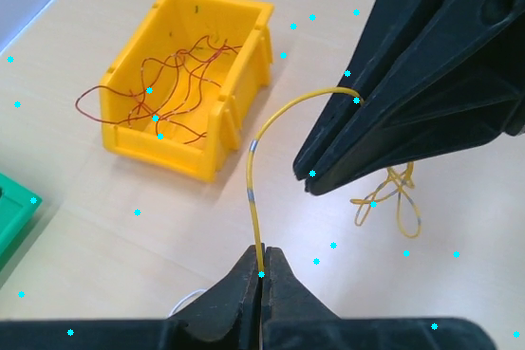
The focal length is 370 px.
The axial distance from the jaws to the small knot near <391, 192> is 15.7 centimeters.
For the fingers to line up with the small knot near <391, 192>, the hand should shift 11.4 centimeters to the right.
